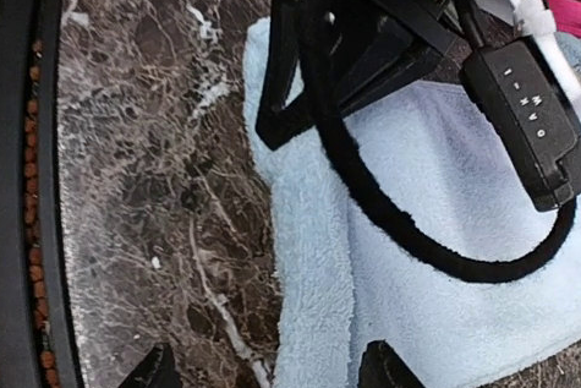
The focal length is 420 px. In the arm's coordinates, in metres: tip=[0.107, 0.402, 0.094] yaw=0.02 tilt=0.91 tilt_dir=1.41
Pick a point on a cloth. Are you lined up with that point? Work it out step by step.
Cloth: pixel (442, 158)
Spot straight below the gripper: (229, 351)
Gap right in the picture ≈ 0.108 m
Gap up in the picture ≈ 0.093 m
Picture right, in the arm's axes = (cos(yaw), sin(yaw)) = (cos(0.02), sin(0.02)) = (1.000, 0.020)
Picture up, in the arm's axes = (-sin(yaw), cos(yaw)) = (-0.020, 1.000)
Move = gap right * picture right + gap up * picture up = 0.108 * (1.000, 0.020) + 0.093 * (-0.020, 1.000) = (0.106, 0.095) m
New position = tip + move = (0.107, 0.402) + (0.106, 0.095) = (0.213, 0.497) m
Length of the move = sqrt(0.106^2 + 0.095^2) = 0.142 m
Lined up (within 0.02 m)? 0.142 >= 0.02, so no
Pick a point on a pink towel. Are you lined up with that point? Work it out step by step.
Pink towel: pixel (575, 15)
Spot straight below the gripper: (229, 351)
Gap right in the picture ≈ 0.273 m
Gap up in the picture ≈ 0.227 m
Picture right, in the arm's axes = (cos(yaw), sin(yaw)) = (cos(0.02), sin(0.02)) = (1.000, 0.020)
Picture up, in the arm's axes = (-sin(yaw), cos(yaw)) = (-0.020, 1.000)
Move = gap right * picture right + gap up * picture up = 0.273 * (1.000, 0.020) + 0.227 * (-0.020, 1.000) = (0.268, 0.232) m
New position = tip + move = (0.107, 0.402) + (0.268, 0.232) = (0.375, 0.634) m
Length of the move = sqrt(0.268^2 + 0.232^2) = 0.354 m
Lined up (within 0.02 m)? 0.354 >= 0.02, so no
